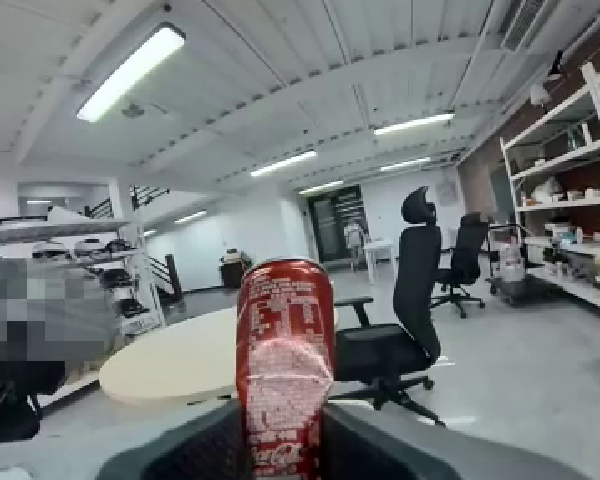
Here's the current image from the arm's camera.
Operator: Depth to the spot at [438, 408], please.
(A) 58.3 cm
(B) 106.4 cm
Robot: B
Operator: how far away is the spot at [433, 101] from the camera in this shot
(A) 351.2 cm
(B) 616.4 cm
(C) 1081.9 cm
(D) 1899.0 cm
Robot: A
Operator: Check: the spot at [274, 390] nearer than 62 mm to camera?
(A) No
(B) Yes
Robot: A
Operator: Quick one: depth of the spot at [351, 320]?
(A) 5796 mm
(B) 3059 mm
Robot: B
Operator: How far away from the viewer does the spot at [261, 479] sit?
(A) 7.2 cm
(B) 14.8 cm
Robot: A
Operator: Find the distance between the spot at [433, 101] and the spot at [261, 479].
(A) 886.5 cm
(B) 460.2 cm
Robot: B
